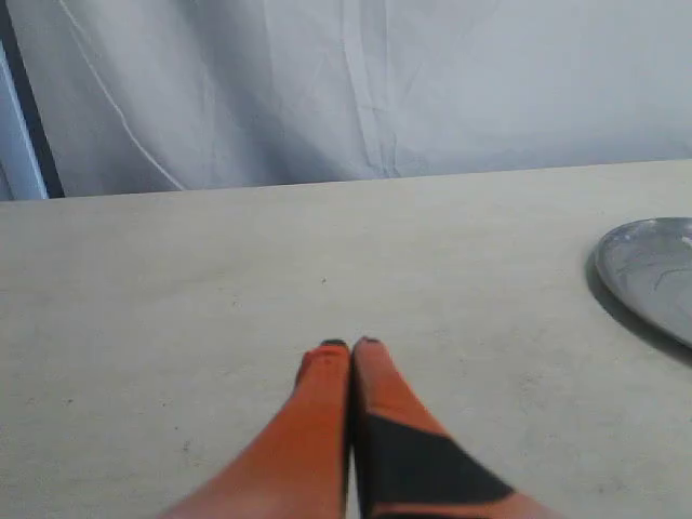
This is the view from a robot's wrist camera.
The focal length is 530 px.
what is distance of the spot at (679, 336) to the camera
Around 15.5 inches.

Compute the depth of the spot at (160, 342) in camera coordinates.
Around 17.2 inches.

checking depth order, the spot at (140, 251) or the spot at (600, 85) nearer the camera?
The spot at (140, 251).

